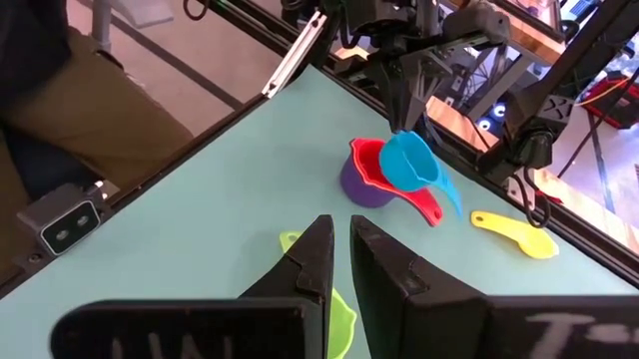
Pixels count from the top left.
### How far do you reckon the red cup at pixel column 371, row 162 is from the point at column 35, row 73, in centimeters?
59.8 centimeters

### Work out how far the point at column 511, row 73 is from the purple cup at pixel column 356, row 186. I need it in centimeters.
128.7 centimeters

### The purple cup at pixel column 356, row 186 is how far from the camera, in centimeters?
41.6 centimeters

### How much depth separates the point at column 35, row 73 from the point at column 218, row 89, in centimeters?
106.4 centimeters

